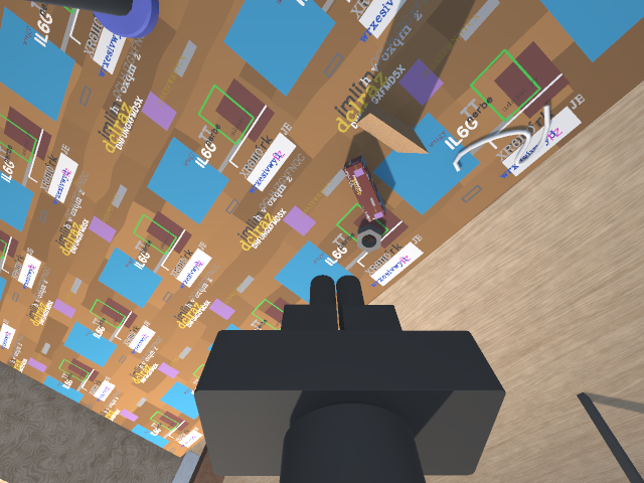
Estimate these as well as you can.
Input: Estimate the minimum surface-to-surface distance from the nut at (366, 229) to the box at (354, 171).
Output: 2.0 centimetres
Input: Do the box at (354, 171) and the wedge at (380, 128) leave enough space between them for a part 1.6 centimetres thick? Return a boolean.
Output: true
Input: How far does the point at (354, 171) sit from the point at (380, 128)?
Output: 9.5 centimetres
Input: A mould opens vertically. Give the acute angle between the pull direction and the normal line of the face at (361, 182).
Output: 0°
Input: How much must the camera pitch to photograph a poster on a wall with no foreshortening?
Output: 61°
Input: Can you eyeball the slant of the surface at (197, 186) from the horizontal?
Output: 0°
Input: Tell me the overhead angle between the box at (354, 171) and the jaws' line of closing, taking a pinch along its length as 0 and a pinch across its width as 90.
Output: 62°
